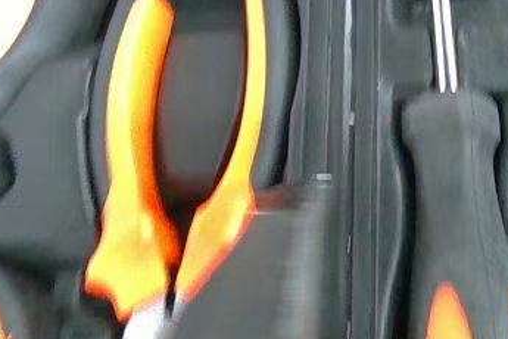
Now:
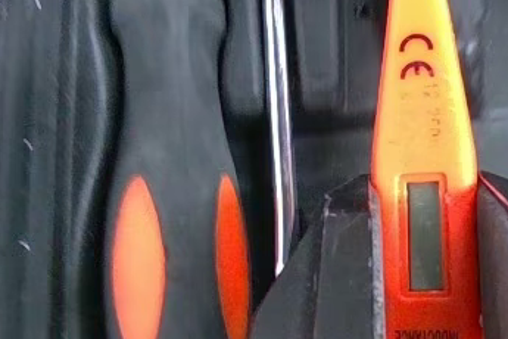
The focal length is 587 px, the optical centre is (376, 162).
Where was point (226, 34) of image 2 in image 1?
[500, 146]
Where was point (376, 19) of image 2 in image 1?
out of view
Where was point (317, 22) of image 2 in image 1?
out of view
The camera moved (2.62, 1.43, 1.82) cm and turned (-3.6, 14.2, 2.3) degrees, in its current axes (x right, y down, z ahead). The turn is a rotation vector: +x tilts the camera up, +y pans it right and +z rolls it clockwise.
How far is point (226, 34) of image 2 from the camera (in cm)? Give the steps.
In image 1: (500, 146)
Lens distortion: small
Without the rotation = (500, 146) rotated by (3.6, -14.2, -2.3) degrees = (351, 108)
Shift in x = 351 - 226 = 125 px
Pixels from centre = 351 - 376 = -25 px
Depth = (focal length × move right - pixels from centre × move ahead) / shift = (587 × 2.62 - (-25) × 1.82) / 125 = (1537.94 - (-45.5)) / 125 = 1583.44 / 125 = 12.7 cm
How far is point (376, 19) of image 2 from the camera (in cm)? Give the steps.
In image 1: out of view, so can't triangulate
Depth by eye ≈ 12.7 cm
